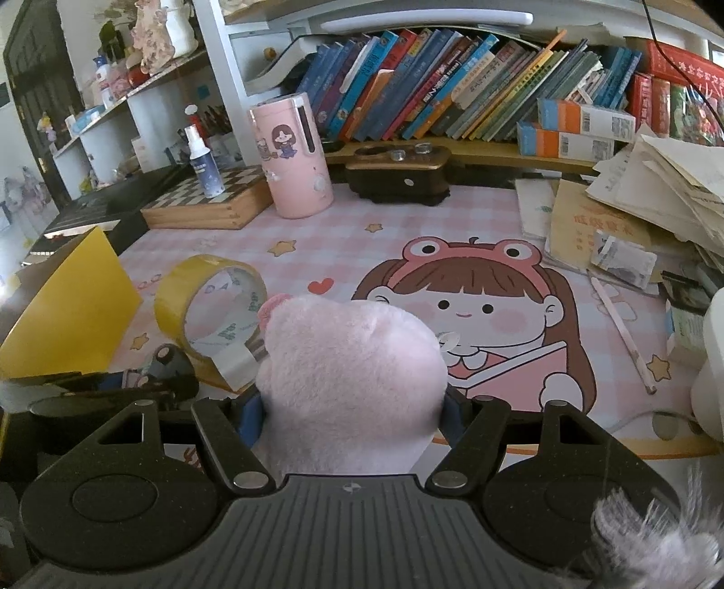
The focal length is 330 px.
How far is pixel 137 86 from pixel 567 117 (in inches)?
35.26

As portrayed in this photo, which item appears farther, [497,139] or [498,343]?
[497,139]

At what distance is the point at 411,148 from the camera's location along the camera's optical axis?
1.337 feet

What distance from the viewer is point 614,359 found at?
18.9cm

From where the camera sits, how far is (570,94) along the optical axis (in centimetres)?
33.9

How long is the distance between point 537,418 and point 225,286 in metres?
0.34

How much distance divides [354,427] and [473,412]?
36mm

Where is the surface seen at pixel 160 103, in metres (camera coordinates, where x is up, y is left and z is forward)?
(0.540, 0.518, 0.703)

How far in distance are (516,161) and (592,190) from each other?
0.376 ft

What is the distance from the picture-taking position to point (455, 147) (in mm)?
451

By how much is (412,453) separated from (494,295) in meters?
0.20

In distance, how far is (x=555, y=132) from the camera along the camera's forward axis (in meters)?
0.35

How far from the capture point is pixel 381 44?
409mm

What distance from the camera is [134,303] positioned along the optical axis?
36.2 cm

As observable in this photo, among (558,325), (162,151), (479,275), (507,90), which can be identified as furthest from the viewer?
(162,151)

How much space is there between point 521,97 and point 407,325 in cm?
46.7

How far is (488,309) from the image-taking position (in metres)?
0.26

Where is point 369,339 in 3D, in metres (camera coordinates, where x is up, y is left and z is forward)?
(-0.012, -0.006, 0.105)

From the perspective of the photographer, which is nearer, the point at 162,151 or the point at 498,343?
the point at 498,343

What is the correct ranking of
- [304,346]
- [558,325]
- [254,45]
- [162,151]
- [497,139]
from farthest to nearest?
[162,151] → [254,45] → [497,139] → [558,325] → [304,346]

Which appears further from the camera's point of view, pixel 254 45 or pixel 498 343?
pixel 254 45

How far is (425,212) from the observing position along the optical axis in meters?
0.39

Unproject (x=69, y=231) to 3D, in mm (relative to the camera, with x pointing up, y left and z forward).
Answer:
(209, 851, 746)
